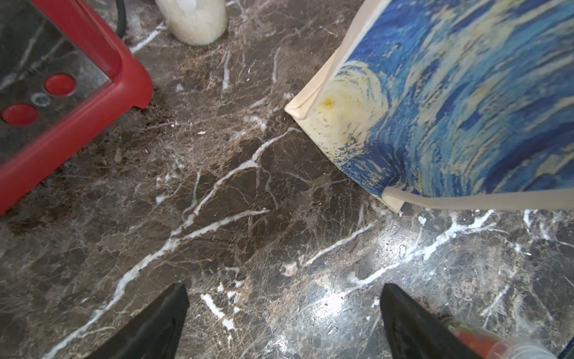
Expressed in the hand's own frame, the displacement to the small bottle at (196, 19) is 82 millimeters to the left, 128 millimeters up and 167 millimeters forward.
